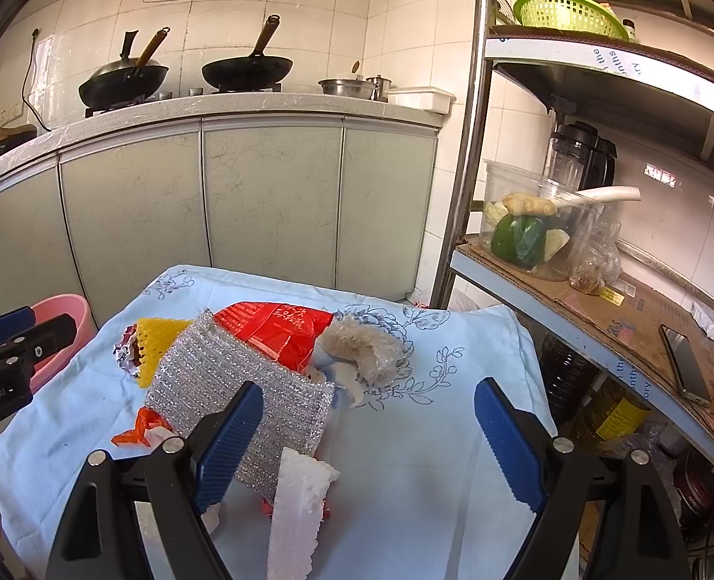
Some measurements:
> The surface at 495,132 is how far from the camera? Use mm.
768
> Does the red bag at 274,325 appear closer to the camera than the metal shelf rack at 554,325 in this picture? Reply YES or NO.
YES.
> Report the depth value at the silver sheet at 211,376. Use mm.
179
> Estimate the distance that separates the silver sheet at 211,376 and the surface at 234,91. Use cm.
95.2
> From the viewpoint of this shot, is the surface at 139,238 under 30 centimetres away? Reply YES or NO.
NO.
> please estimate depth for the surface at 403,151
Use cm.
92.4
